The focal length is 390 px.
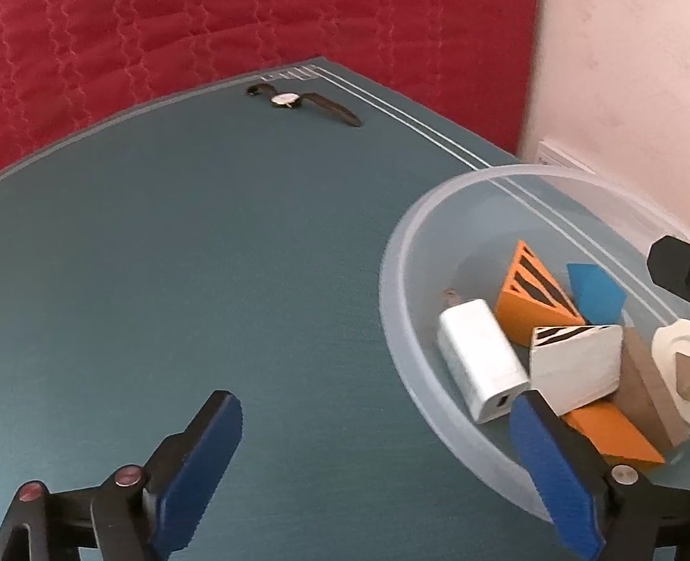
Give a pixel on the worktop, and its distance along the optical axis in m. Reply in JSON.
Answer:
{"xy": [187, 254], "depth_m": 0.241}

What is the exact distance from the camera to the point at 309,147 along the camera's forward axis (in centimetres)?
33.2

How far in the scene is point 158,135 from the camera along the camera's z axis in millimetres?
378

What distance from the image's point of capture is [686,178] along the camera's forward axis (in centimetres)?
50.1

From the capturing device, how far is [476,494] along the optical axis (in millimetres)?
134

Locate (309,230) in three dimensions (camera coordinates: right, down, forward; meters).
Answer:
(-0.023, -0.032, 0.251)

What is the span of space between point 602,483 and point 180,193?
31.8 cm

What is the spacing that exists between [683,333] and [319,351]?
7.84 inches

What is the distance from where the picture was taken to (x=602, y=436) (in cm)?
11.8

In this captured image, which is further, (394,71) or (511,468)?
(394,71)

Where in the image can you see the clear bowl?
(408, 247)

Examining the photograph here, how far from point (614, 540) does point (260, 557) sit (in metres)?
0.125

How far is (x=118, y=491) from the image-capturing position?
63 millimetres

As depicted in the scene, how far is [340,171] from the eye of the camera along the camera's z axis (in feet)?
0.995

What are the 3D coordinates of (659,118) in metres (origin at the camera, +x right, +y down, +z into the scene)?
(0.578, -0.313, 0.509)

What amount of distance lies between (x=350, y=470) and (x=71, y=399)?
6.00 inches

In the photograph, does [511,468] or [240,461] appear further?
[240,461]

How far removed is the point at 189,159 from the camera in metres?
0.332

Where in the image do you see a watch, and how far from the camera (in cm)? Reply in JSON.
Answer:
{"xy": [290, 98], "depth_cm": 40.7}

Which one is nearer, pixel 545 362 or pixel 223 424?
pixel 223 424
